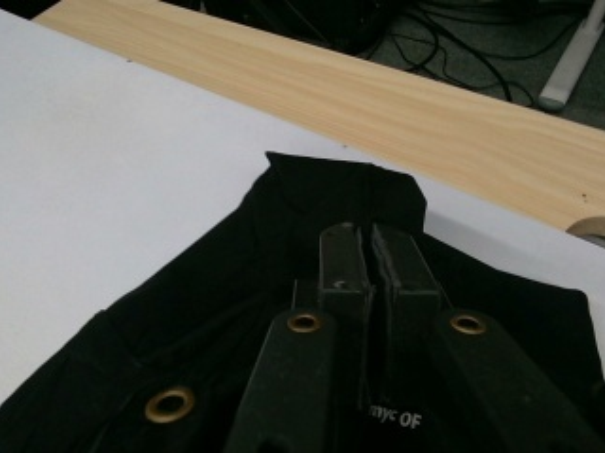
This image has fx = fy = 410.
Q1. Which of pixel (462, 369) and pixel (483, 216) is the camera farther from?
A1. Pixel (483, 216)

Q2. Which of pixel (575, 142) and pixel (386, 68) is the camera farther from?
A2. Pixel (386, 68)

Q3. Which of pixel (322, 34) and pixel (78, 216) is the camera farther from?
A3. Pixel (322, 34)

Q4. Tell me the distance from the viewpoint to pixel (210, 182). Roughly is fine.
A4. 24 centimeters

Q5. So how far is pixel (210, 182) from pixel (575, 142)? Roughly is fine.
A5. 22 centimeters

